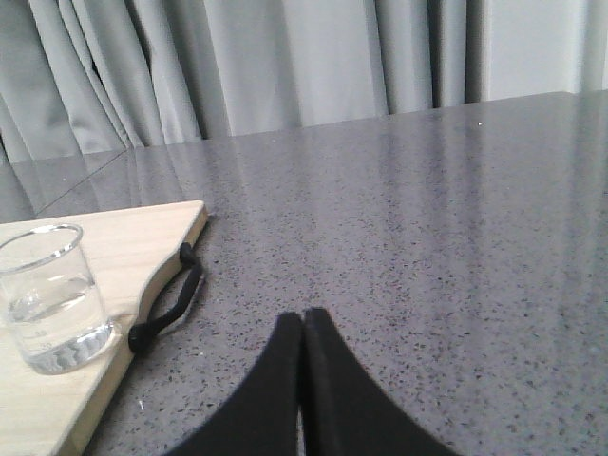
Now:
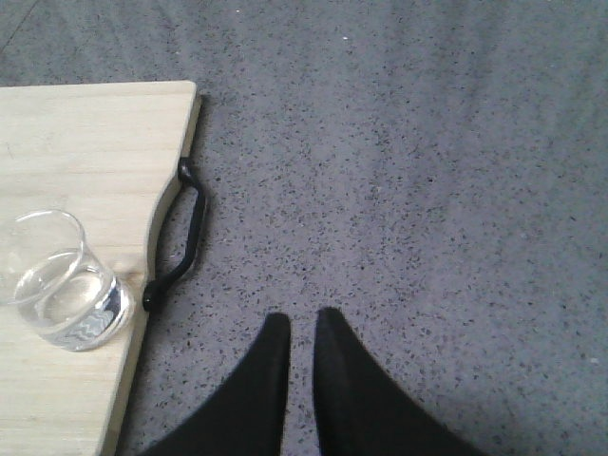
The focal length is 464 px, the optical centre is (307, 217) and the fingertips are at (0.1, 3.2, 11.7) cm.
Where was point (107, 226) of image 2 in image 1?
[108, 287]
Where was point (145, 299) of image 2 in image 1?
[131, 336]
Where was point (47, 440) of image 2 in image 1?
[3, 446]
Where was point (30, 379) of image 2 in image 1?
[1, 400]
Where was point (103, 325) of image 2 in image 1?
[83, 347]
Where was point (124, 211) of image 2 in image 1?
[126, 277]
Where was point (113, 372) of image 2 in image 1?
[86, 387]
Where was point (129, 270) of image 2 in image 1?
[121, 313]
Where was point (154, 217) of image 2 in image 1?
[152, 279]
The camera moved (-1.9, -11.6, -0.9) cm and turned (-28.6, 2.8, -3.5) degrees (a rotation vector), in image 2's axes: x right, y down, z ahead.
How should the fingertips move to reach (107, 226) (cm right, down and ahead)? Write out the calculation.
Match in image 1: (108, 287)
Lens distortion: small
Without the rotation = (108, 287) rotated by (28.6, -2.8, 3.5) degrees = (70, 32)
Shift in y = 32 - 226 = -194 px
Pixels from centre = 32 - 217 = -185 px
Depth = (focal length * move down - pixels from centre * move ahead) / shift = (464 * (-11.6) - (-185) * (-0.9)) / (-194) = (-5382.4 - 166.5) / (-194) = -5548.9 / (-194) = 28.6 cm
Right of the camera = (x - centre x) * depth / focal length = (107 - 307) * 28.6 / 464 = -12.3 cm
Down from the camera = (y - centre y) * depth / focal length = (226 - 217) * 28.6 / 464 = 0.6 cm
Offset = (right, down, depth) - fingertips = (-12.3, 0.6, 28.6) - (0.1, 3.2, 11.7) = (-12.4, -2.6, 16.9) cm
Between the fingers? no
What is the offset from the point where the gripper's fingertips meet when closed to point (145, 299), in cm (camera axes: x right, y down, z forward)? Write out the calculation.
Match in image 1: (131, 336)
Lens distortion: small
Without the rotation = (131, 336) rotated by (28.6, -2.8, 3.5) degrees = (103, 87)
Shift in y = 87 - 299 = -212 px
Pixels from centre = 87 - 217 = -130 px
Depth = (focal length * move down - pixels from centre * move ahead) / shift = (464 * (-11.6) - (-130) * (-0.9)) / (-212) = (-5382.4 - 117) / (-212) = -5499.4 / (-212) = 25.9 cm
Right of the camera = (x - centre x) * depth / focal length = (145 - 307) * 25.9 / 464 = -9.0 cm
Down from the camera = (y - centre y) * depth / focal length = (299 - 217) * 25.9 / 464 = 4.6 cm
Offset = (right, down, depth) - fingertips = (-9.0, 4.6, 25.9) - (0.1, 3.2, 11.7) = (-9.1, 1.4, 14.2) cm
Between the fingers? no
